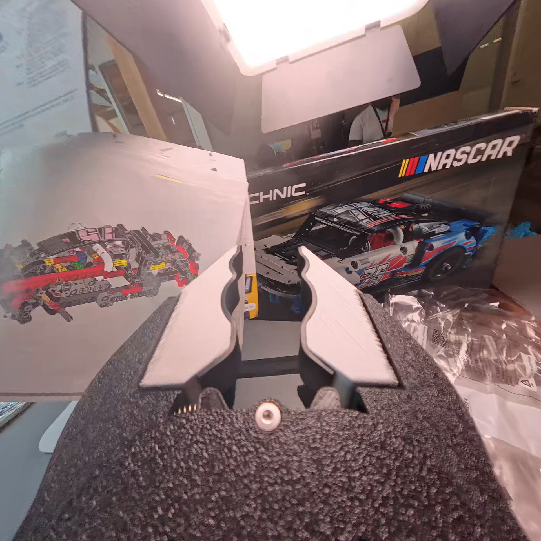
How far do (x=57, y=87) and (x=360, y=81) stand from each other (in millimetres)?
304

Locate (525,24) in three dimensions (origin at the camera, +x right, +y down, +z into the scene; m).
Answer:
(2.879, -2.783, 2.564)

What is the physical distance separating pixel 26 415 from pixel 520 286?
0.798 m

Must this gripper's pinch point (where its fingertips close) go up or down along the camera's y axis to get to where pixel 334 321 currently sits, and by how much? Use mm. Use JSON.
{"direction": "down", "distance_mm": 33}

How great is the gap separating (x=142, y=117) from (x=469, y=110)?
3.861 metres

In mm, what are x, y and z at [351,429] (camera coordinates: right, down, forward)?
(18, 35, 50)

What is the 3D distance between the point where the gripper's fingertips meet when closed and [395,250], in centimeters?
21.2

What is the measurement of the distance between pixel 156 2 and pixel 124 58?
3.706ft

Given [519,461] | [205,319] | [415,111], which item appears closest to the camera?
[205,319]

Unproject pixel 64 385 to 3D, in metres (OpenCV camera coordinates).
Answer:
(-0.156, 0.087, 0.171)

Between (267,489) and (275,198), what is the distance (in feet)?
0.958

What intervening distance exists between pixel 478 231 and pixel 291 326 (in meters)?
0.290

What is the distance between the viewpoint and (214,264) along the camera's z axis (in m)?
0.114

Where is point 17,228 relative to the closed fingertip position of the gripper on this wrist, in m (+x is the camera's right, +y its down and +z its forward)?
(-0.199, -0.018, 0.026)

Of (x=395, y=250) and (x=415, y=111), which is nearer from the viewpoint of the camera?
(x=395, y=250)

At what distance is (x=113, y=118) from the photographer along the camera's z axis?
3.982 ft

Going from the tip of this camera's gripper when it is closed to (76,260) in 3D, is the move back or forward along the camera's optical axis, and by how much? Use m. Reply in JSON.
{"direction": "forward", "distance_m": 0.029}

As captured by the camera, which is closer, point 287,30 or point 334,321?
point 334,321

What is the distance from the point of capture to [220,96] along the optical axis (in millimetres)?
251

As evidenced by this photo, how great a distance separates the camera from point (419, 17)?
0.237m

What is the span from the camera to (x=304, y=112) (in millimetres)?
269

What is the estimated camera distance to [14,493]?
0.281 meters

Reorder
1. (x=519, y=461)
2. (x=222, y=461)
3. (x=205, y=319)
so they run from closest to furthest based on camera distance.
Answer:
1. (x=222, y=461)
2. (x=205, y=319)
3. (x=519, y=461)

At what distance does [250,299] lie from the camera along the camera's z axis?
21.9cm

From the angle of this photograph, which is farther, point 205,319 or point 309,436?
point 205,319

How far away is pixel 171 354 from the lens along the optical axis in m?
0.070

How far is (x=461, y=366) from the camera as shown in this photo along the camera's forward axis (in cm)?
23.9
